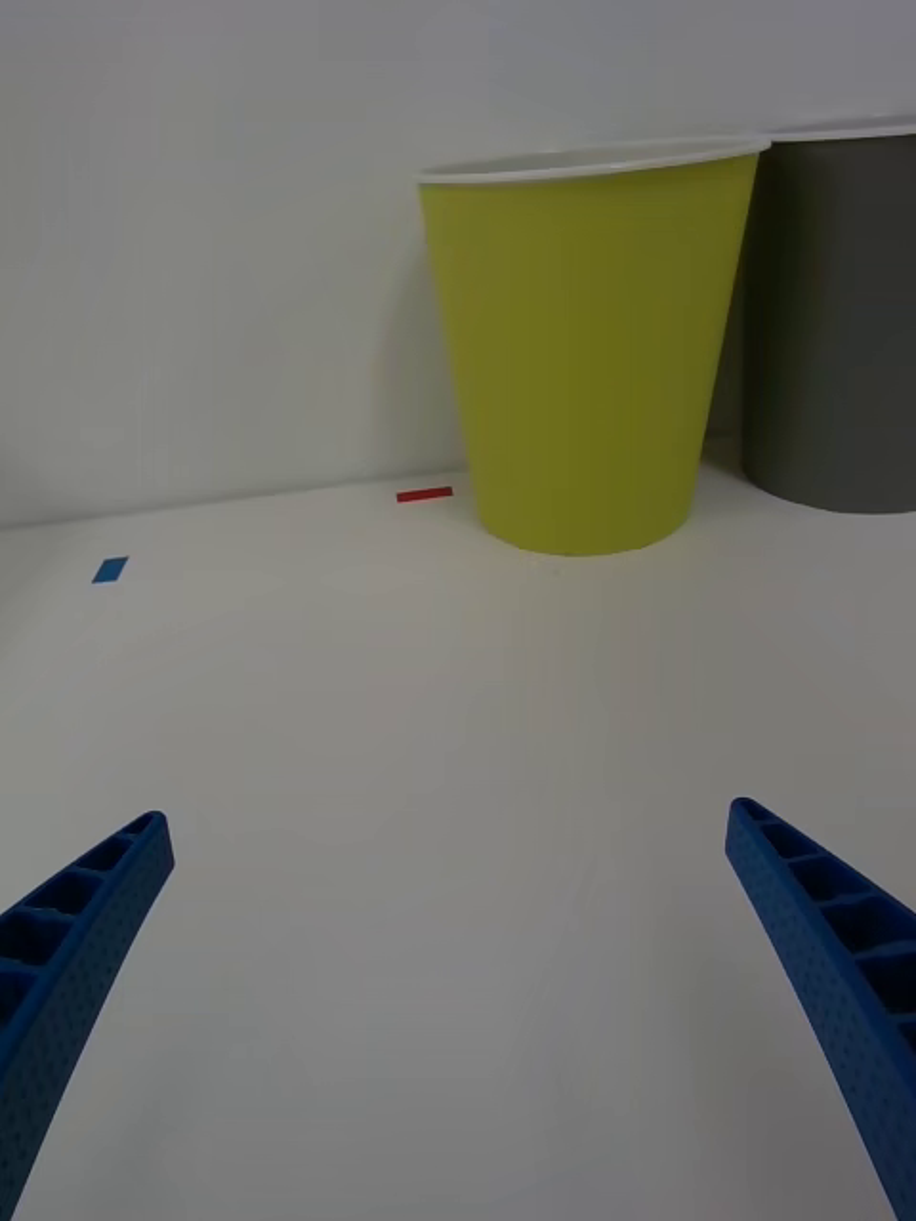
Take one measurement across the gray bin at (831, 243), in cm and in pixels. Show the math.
Actual size: about 23.0 cm
Edge pixels: (829, 130), (829, 508)
Size in the image = 508 - 130 = 378 px
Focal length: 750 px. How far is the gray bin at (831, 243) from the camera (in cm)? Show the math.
Distance from the camera = focal length * actual size / size in the image = 750 * 23.0 / 378 = 45.6 cm
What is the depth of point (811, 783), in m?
0.324
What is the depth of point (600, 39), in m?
0.498
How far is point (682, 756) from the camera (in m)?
0.345
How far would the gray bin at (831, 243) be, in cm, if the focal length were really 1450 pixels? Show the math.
Distance from the camera = focal length * actual size / size in the image = 1450 * 23.0 / 378 = 88.2 cm
